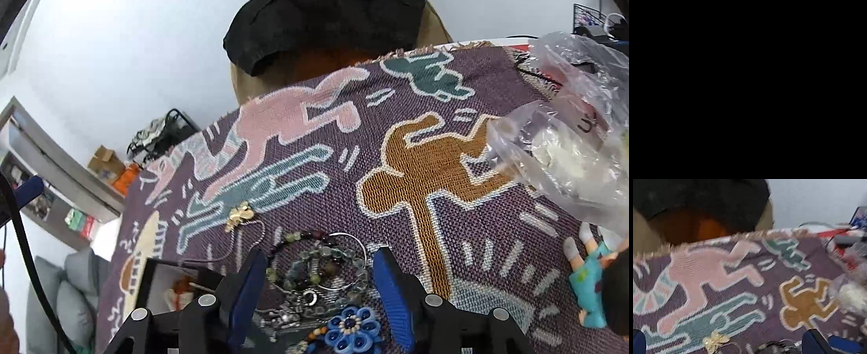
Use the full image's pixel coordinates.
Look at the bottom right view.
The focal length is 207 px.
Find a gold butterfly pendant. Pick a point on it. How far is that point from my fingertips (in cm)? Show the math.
Where the fingertips would meet: at (722, 326), depth ≈ 13.1 cm
Gold butterfly pendant: at (716, 340), depth ≈ 32.1 cm
Ahead = object depth - fingertip depth = 32.1 - 13.1 = 19.0 cm
Right of the fingertips ≈ -1.0 cm
Down from the fingertips ≈ 7.4 cm
Total distance = √(ahead² + right² + down²) = √(19.0² + (-1.0)² + 7.4²) = 20.4 cm
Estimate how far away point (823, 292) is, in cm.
42.6
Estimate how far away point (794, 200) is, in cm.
110.6
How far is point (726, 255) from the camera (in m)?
0.434
